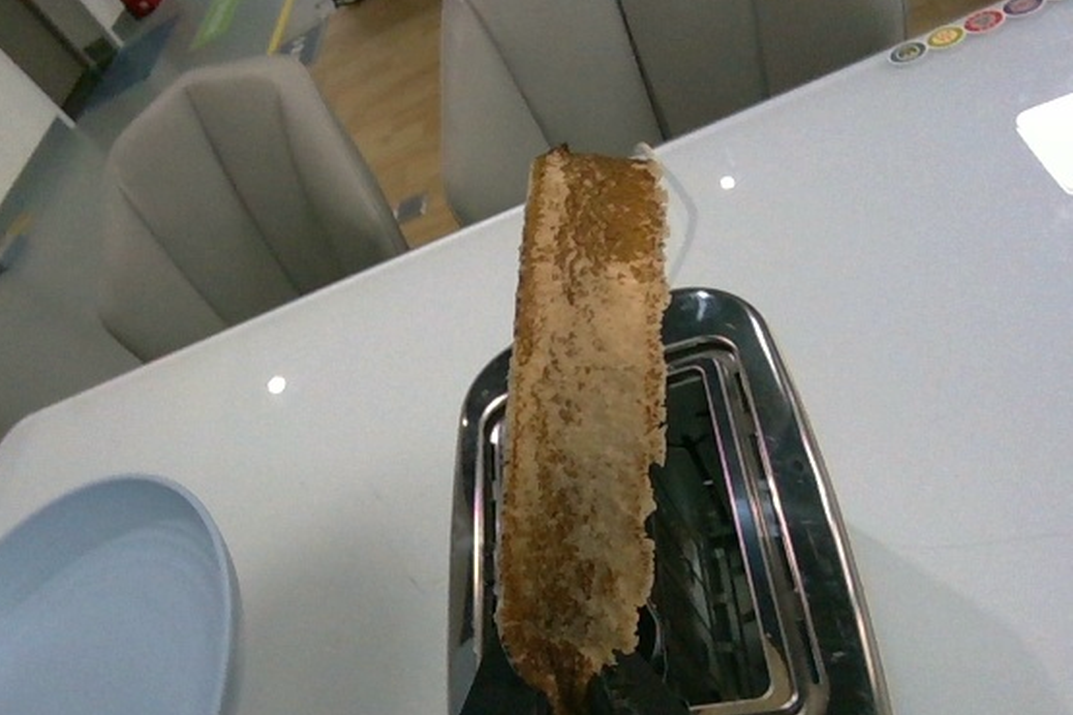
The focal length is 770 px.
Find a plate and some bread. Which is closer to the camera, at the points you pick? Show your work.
Plate: at (76, 653), depth ~ 31.4 cm
Bread: at (583, 409), depth ~ 8.8 cm
Compare the depths: 8.8 < 31.4
Answer: bread
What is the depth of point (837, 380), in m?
0.508
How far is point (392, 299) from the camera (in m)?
0.781
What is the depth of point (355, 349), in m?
0.765
